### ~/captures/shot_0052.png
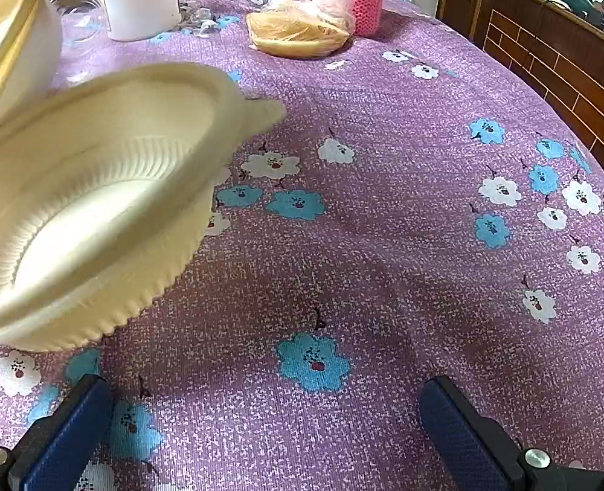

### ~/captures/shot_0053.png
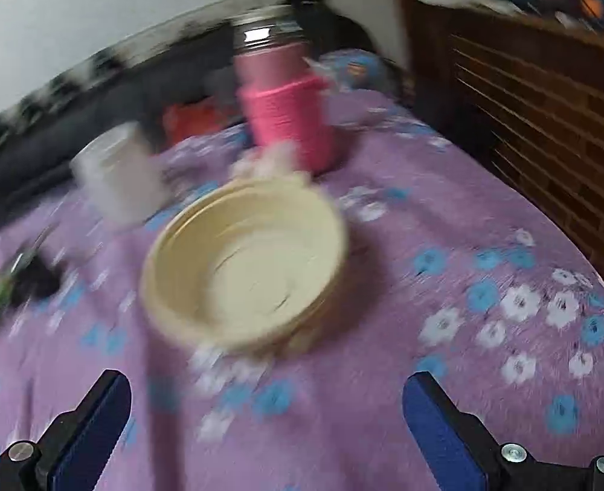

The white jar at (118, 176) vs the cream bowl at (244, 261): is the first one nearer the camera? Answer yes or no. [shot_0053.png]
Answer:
no
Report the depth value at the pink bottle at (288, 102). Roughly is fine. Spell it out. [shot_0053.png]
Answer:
thirty-three centimetres
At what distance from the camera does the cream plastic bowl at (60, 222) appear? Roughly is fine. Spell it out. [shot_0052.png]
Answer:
fourteen centimetres
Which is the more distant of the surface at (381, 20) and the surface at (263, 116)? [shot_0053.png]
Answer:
the surface at (381, 20)
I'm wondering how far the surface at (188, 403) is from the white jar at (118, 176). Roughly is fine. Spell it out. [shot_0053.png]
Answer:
twenty-seven centimetres
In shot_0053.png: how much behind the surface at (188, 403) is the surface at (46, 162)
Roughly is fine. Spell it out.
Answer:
ninety-six centimetres
